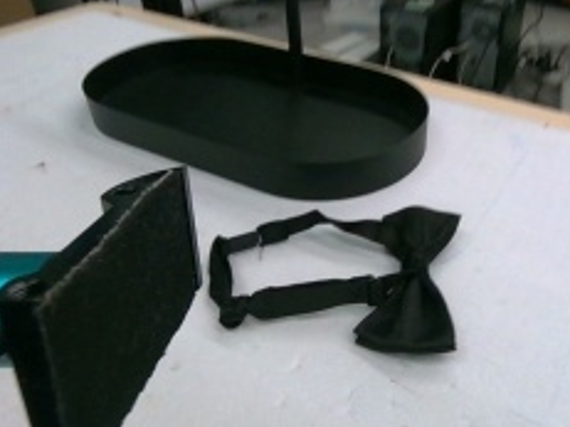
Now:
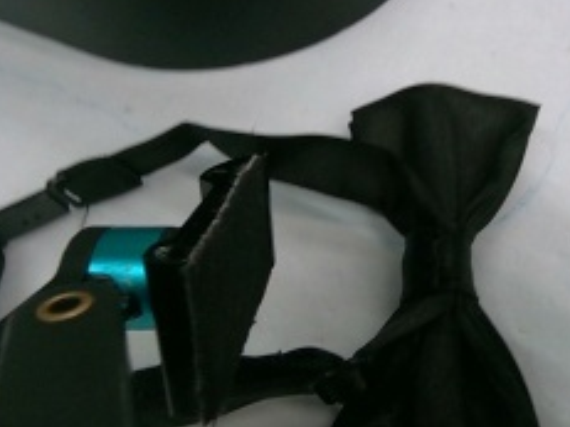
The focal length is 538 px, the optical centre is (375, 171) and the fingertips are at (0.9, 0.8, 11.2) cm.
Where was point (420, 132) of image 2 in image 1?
[409, 220]
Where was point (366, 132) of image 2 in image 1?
[388, 220]
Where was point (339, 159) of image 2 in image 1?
[376, 227]
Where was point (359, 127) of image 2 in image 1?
[385, 218]
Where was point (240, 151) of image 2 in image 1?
[335, 224]
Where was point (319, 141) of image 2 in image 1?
[368, 222]
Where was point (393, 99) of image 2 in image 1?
[400, 208]
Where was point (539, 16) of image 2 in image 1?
[470, 189]
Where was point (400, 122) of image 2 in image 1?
[402, 217]
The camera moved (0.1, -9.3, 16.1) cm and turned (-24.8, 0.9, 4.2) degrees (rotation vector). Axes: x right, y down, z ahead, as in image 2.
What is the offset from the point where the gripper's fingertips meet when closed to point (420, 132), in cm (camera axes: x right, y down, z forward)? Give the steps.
Match in image 1: (409, 220)
Lens distortion: small
Without the rotation = (409, 220) rotated by (24.8, -0.9, -4.2) degrees = (397, -23)
Shift in y = -23 - 132 = -155 px
Pixels from centre = -23 - 171 = -194 px
Depth = (focal length * move down - pixels from centre * move ahead) / shift = (538 * (-9.3) - (-194) * 16.1) / (-155) = (-5003.4 - (-3123.4)) / (-155) = -1880 / (-155) = 12.1 cm
Right of the camera = (x - centre x) * depth / focal length = (420 - 375) * 12.1 / 538 = 1.0 cm
Down from the camera = (y - centre y) * depth / focal length = (132 - 171) * 12.1 / 538 = -0.9 cm
From the fingertips = (right, down, depth) - fingertips = (1.0, -0.9, 12.1) - (0.9, 0.8, 11.2) = (0.1, -1.7, 0.9) cm
Is that point where the fingertips would close? maybe
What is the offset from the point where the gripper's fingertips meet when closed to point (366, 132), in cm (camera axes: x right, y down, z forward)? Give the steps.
Match in image 1: (388, 220)
Lens distortion: small
Without the rotation = (388, 220) rotated by (24.8, -0.9, -4.2) degrees = (375, -21)
Shift in y = -21 - 132 = -153 px
Pixels from centre = -21 - 171 = -192 px
Depth = (focal length * move down - pixels from centre * move ahead) / shift = (538 * (-9.3) - (-192) * 16.1) / (-153) = (-5003.4 - (-3091.2)) / (-153) = -1912.2 / (-153) = 12.5 cm
Right of the camera = (x - centre x) * depth / focal length = (366 - 375) * 12.5 / 538 = -0.2 cm
Down from the camera = (y - centre y) * depth / focal length = (132 - 171) * 12.5 / 538 = -0.9 cm
From the fingertips = (right, down, depth) - fingertips = (-0.2, -0.9, 12.5) - (0.9, 0.8, 11.2) = (-1.1, -1.7, 1.3) cm
Is that point where the fingertips would close? no
